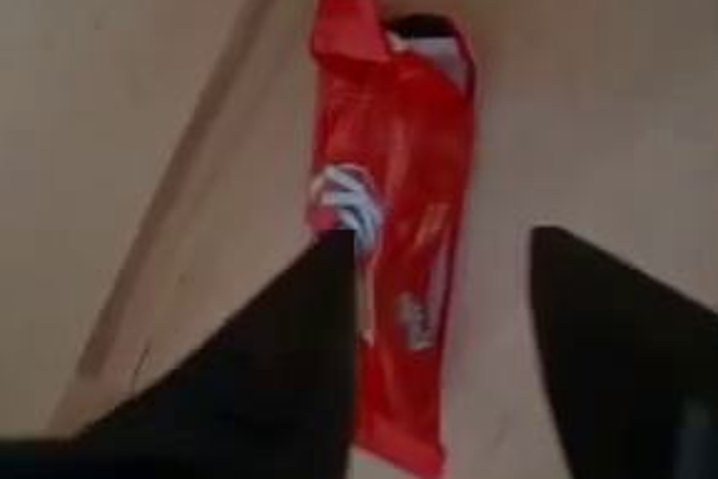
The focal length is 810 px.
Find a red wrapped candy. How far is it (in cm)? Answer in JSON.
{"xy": [392, 145], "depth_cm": 12.5}
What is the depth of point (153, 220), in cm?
16.1
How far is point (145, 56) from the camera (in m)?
0.148
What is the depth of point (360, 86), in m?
0.126
